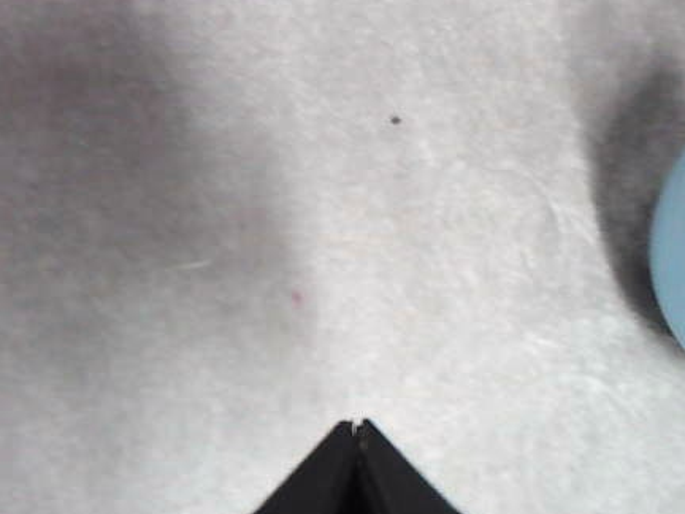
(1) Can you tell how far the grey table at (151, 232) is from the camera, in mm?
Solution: 203 millimetres.
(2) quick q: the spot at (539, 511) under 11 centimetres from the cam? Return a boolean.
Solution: False
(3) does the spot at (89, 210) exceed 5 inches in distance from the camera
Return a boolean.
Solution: True
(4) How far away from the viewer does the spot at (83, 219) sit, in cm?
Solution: 19.7 centimetres.
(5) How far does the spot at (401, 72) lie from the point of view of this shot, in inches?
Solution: 9.4 inches.
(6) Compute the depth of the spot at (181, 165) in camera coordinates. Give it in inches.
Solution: 8.2 inches.
